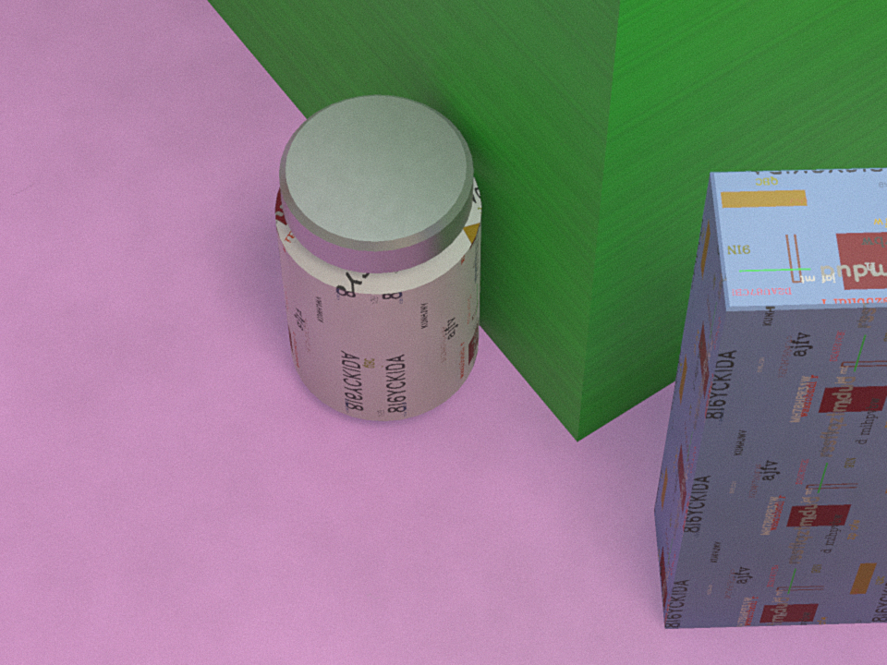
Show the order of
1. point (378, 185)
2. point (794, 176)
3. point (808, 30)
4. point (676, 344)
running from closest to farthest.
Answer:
point (794, 176), point (808, 30), point (378, 185), point (676, 344)

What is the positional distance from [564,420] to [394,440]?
0.053 metres

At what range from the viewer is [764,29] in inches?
22.15

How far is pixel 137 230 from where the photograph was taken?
2.398 ft

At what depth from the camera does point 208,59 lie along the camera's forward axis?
0.770 meters

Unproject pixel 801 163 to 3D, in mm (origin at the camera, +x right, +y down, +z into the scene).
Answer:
(104, -49, 636)

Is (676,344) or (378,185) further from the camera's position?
(676,344)

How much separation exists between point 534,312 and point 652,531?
0.252ft

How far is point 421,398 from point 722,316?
0.184m

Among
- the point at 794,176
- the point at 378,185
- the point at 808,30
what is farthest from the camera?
the point at 378,185

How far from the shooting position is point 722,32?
551mm

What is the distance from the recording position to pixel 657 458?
26.91 inches

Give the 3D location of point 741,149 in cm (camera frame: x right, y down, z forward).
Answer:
(8.2, -5.1, 60.5)

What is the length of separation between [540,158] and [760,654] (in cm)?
16.6

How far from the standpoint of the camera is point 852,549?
610 mm

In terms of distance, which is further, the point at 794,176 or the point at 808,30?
the point at 808,30

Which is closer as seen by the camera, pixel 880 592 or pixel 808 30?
pixel 808 30

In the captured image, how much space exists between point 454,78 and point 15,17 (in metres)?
0.226

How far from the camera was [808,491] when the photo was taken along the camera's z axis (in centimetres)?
58.0

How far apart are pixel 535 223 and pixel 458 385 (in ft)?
0.270

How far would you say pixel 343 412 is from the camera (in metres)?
0.685

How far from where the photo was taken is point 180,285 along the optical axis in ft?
2.358

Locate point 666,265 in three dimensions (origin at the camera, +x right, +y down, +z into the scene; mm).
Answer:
(64, -19, 631)
